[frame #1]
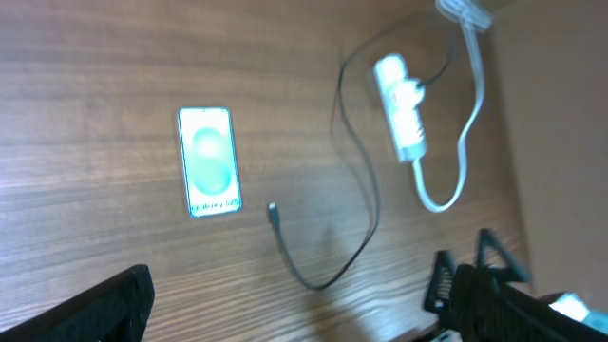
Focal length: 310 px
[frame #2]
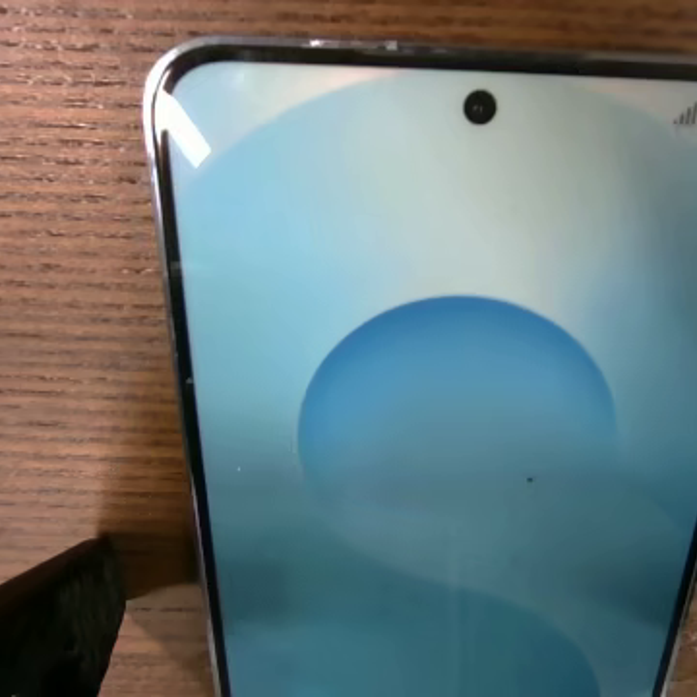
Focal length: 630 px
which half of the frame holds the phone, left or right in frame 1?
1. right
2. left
2.
